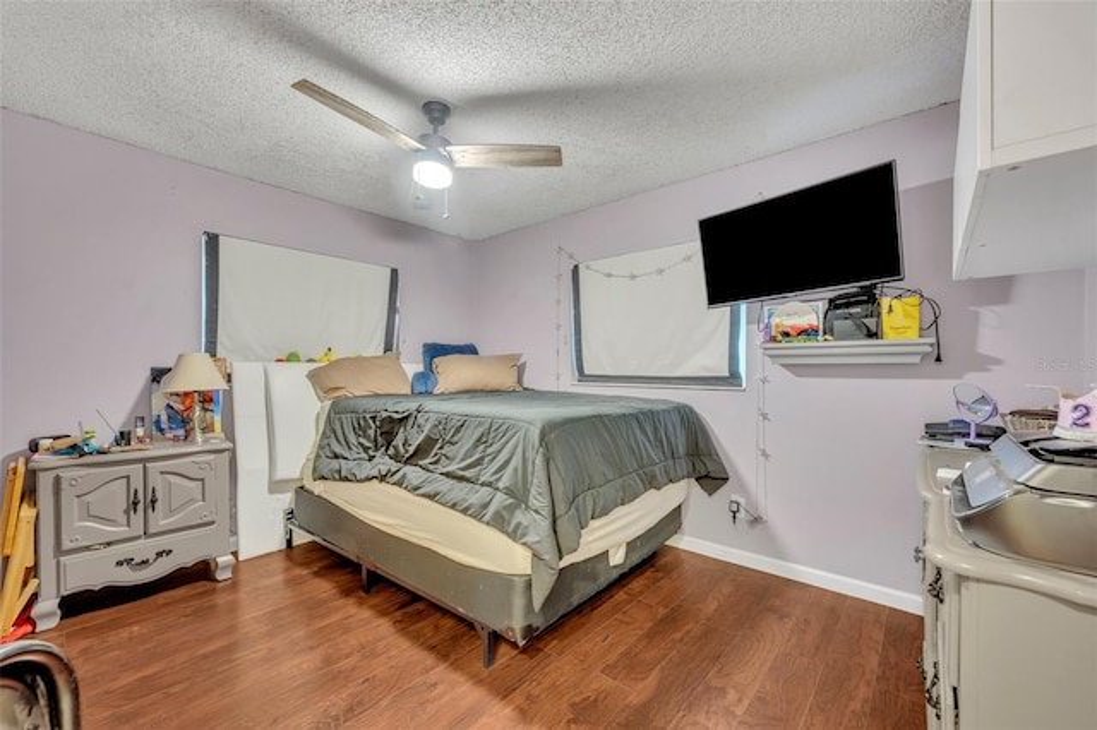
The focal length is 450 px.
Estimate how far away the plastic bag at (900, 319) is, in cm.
215.6
